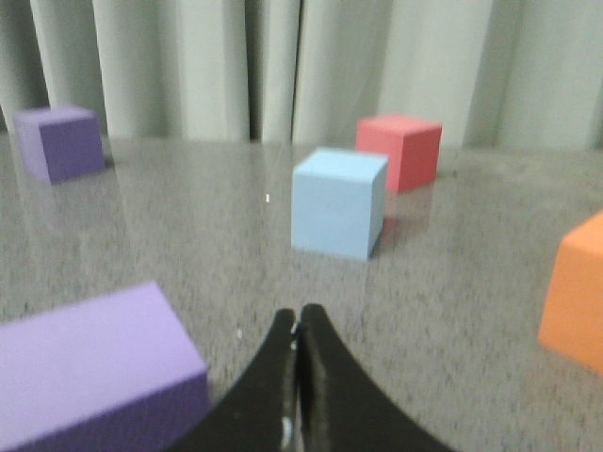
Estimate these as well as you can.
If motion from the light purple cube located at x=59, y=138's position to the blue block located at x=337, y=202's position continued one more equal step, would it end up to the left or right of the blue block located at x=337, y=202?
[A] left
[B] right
B

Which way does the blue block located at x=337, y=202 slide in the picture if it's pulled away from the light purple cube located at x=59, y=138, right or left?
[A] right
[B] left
A

